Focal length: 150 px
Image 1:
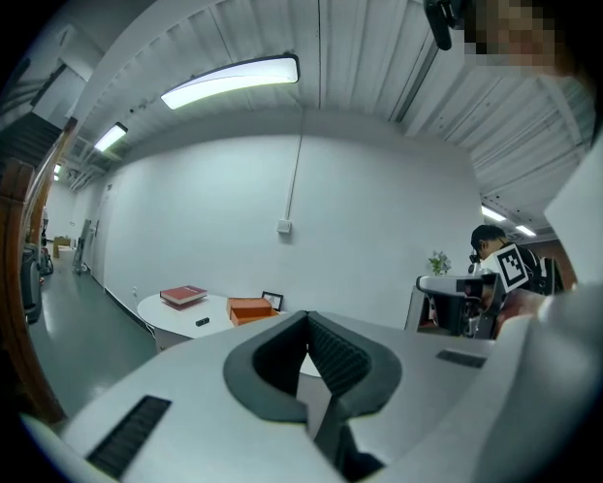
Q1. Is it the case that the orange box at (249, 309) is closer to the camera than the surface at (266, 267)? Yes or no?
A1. Yes.

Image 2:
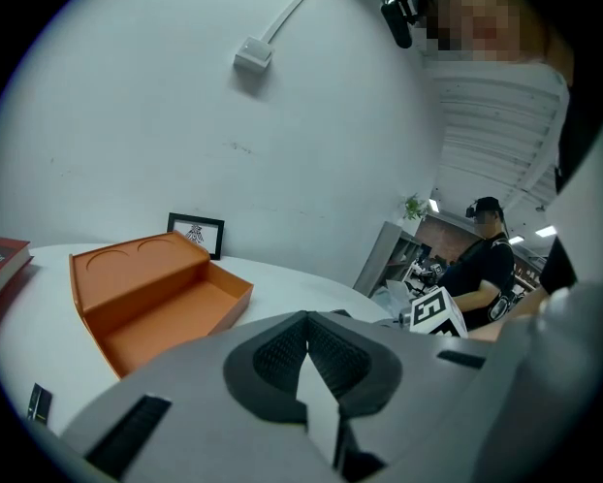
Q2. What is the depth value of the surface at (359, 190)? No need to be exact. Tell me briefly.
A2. That's 66 cm.

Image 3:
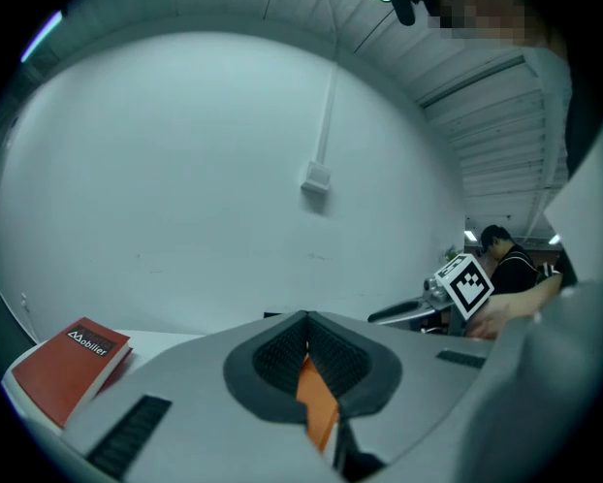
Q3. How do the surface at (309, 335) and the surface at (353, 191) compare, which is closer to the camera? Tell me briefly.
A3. The nearer one is the surface at (309, 335).

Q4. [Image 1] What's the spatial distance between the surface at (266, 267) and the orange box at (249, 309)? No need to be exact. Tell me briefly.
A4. Somewhere around 34 cm.

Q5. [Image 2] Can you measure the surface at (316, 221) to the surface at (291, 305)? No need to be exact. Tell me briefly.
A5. About 37 cm.

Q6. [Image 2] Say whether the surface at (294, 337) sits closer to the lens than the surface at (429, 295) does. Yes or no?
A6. Yes.

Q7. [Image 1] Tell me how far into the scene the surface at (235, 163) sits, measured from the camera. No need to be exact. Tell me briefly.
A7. Estimated at 116 cm.

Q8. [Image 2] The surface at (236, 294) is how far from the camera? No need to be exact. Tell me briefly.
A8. The camera is 28 cm from the surface at (236, 294).

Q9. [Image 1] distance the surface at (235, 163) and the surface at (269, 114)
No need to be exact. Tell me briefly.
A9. About 67 cm apart.

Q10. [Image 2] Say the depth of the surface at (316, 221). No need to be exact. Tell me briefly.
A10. Close to 60 cm.

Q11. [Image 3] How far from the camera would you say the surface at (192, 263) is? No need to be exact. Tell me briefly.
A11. It's roughly 38 cm from the lens.

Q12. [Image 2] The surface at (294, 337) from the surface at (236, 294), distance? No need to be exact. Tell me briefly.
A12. My estimate is 24 cm.

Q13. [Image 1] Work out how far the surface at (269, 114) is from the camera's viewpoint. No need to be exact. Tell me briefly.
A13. Approximately 121 cm.

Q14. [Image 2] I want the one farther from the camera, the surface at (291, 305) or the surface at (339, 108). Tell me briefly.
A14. The surface at (339, 108) sits farther back.

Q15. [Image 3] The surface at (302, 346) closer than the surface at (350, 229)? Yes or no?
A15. Yes.

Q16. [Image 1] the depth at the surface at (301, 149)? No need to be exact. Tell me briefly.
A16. It's roughly 112 cm from the lens.

